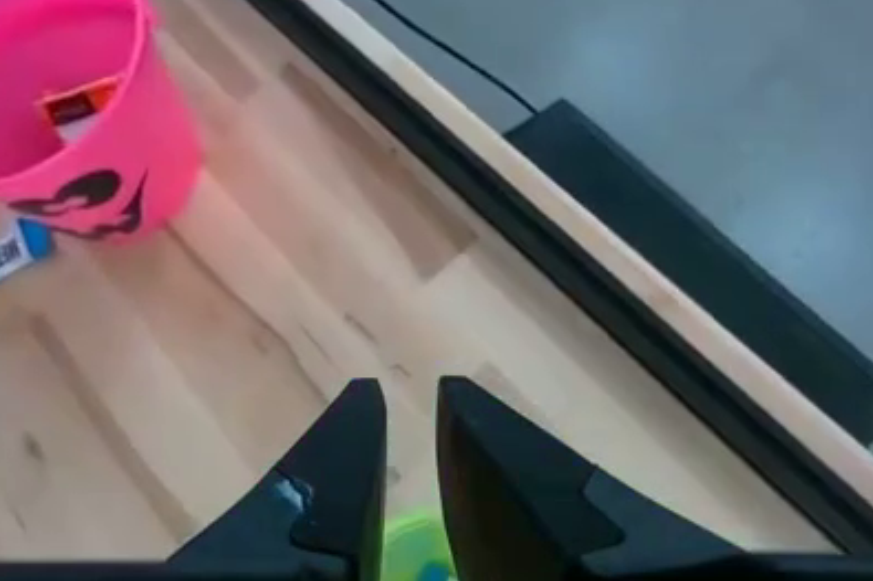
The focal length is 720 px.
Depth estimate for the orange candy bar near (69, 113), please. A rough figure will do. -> 442 mm.
